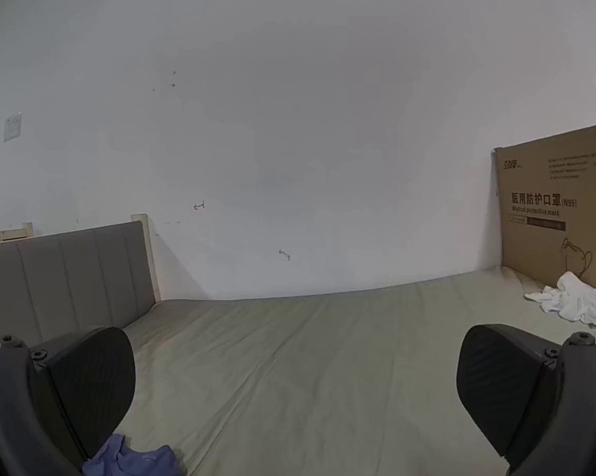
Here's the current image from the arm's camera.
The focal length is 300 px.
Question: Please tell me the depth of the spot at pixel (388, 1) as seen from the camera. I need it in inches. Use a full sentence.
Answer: From the viewpoint of this photo, the spot at pixel (388, 1) is 37.4 in away.

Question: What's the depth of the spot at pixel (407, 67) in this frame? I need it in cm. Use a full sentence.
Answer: The spot at pixel (407, 67) has a depth from the camera of 100.3 cm.

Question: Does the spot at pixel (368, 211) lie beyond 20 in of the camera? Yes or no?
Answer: Yes

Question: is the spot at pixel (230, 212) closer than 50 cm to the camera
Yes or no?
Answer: No

